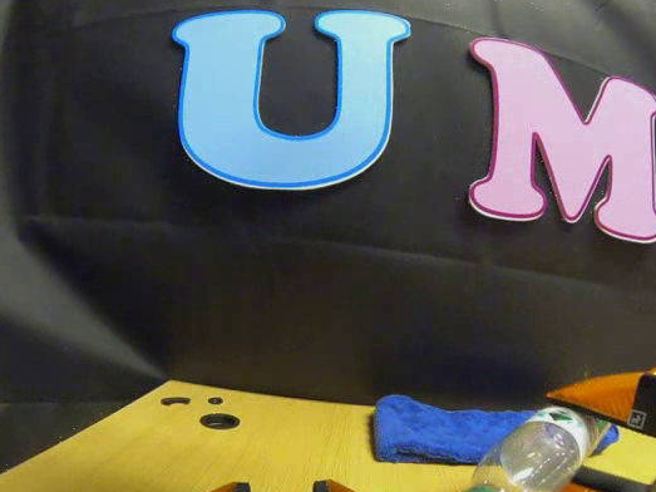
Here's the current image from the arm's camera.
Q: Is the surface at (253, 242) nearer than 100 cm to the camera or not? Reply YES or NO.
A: YES
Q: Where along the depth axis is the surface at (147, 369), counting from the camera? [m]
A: ~0.582 m
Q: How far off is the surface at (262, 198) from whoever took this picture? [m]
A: ~0.507 m
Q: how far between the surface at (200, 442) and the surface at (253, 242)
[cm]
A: ~29.6 cm
